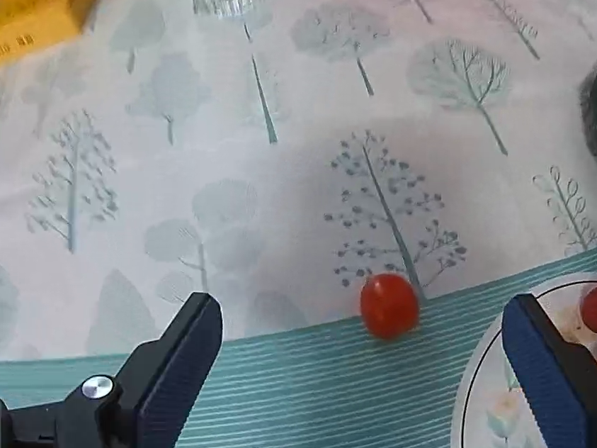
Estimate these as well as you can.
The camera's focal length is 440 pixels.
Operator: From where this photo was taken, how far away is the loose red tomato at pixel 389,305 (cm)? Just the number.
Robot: 23
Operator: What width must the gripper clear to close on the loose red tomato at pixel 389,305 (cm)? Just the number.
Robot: 3
